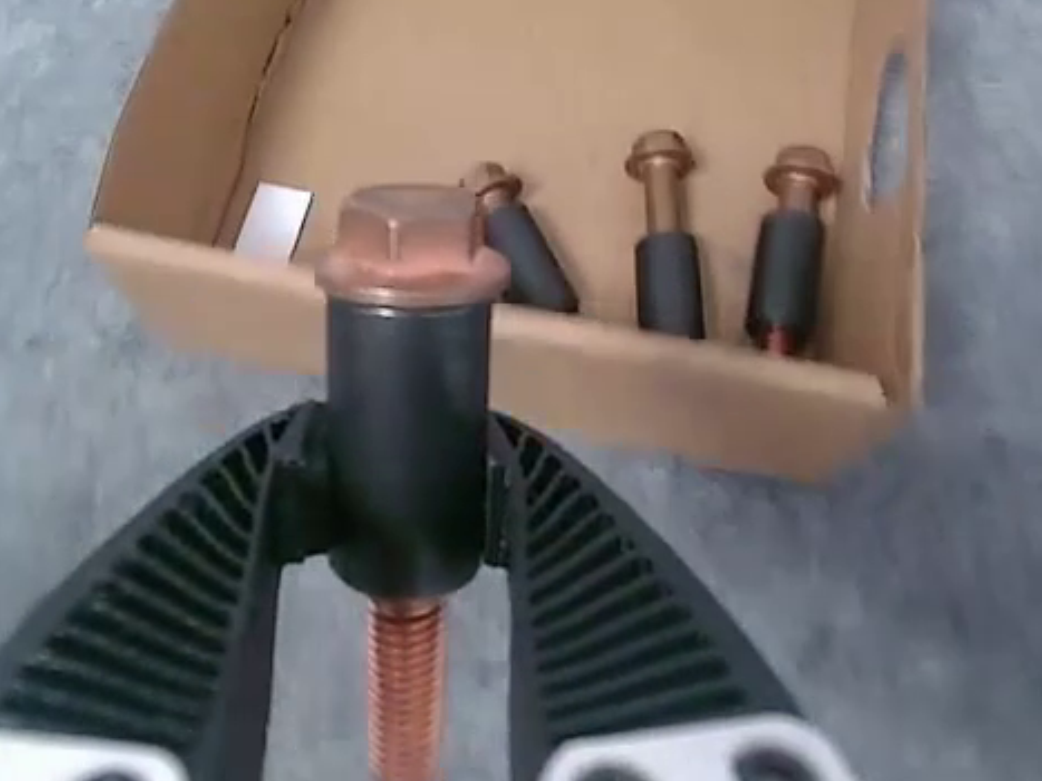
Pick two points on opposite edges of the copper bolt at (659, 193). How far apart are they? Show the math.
Physical size ≈ 3.0 cm
Endpoints: (659, 130), (659, 230)
Size in pixels = 230 - 130 = 100 px
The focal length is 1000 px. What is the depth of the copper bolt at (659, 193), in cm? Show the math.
Depth = focal length * physical size / size in pixels = 1000 * 3.0 / 100 = 30.0 cm
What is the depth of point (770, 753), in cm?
7.6
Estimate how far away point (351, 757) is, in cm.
24.6
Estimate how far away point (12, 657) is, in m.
0.083
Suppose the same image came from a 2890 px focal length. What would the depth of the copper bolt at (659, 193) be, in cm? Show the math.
Depth = focal length * physical size / size in pixels = 2890 * 3.0 / 100 = 86.7 cm
